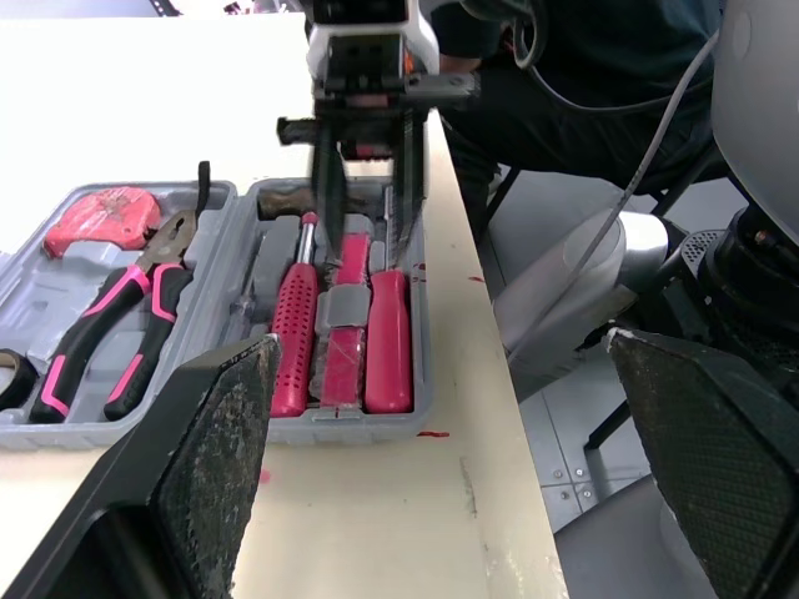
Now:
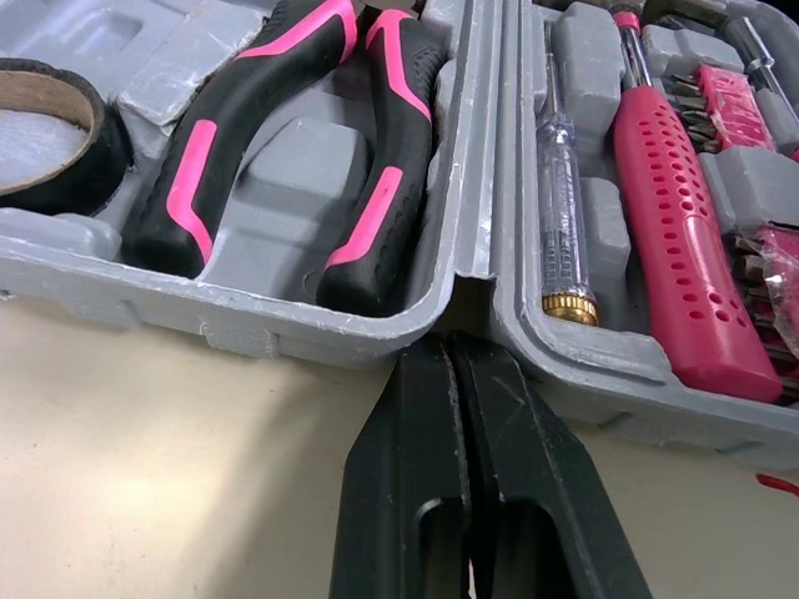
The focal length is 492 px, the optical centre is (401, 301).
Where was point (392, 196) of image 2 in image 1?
[135, 368]
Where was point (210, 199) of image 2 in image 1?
[63, 388]
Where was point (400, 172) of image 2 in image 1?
[141, 356]
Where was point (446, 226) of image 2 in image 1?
[154, 376]
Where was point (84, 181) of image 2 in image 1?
[14, 393]
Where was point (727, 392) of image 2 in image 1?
[273, 416]
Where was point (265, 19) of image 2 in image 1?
[99, 289]
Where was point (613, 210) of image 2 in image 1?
hidden
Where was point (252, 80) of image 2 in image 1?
[86, 328]
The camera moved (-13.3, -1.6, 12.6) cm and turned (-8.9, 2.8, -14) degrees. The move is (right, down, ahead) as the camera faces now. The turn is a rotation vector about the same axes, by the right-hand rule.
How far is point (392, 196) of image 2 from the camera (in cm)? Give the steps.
In image 1: (135, 368)
Lens distortion: small
Corrected for the turn = (135, 368) rotated by (8.9, -2.8, 14) degrees = (104, 222)
Parallax in x = 104 - 392 = -288 px
Pixels from centre = 104 - 401 = -297 px
Depth = (focal length * move right - pixels from centre * move ahead) / parallax = (492 * (-13.3) - (-297) * 12.6) / (-288) = (-6543.6 - (-3742.2)) / (-288) = -2801.4 / (-288) = 9.7 cm
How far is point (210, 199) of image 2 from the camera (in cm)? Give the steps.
In image 1: (63, 388)
Lens distortion: small
Corrected for the turn = (63, 388) rotated by (8.9, -2.8, 14) degrees = (25, 223)
Parallax in x = 25 - 210 = -185 px
Pixels from centre = 25 - 401 = -376 px
Depth = (focal length * move right - pixels from centre * move ahead) / parallax = (492 * (-13.3) - (-376) * 12.6) / (-185) = (-6543.6 - (-4737.6)) / (-185) = -1806 / (-185) = 9.8 cm
